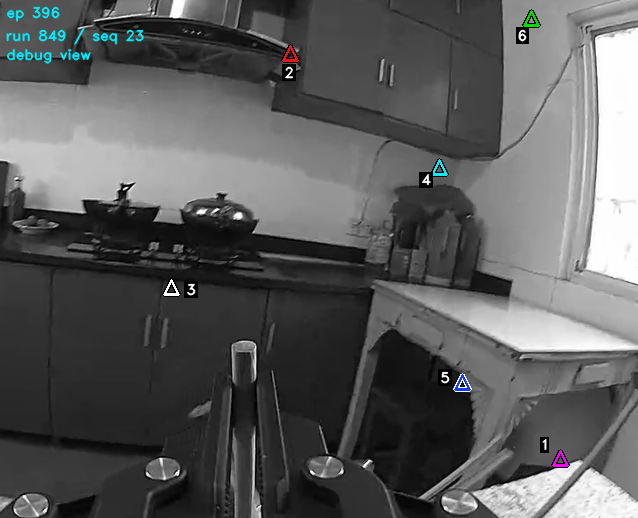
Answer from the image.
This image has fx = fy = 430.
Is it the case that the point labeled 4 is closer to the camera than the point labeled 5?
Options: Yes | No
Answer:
No
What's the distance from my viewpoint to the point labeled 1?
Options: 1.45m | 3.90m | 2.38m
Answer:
1.45m
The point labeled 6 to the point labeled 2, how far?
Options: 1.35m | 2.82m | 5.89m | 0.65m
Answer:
1.35m
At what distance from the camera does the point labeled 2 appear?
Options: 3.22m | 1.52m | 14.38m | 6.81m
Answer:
1.52m
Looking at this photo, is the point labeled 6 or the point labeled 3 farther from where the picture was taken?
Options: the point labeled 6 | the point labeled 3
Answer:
the point labeled 6
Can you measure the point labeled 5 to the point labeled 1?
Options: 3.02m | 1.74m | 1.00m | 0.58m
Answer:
0.58m
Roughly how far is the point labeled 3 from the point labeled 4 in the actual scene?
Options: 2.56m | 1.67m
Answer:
1.67m
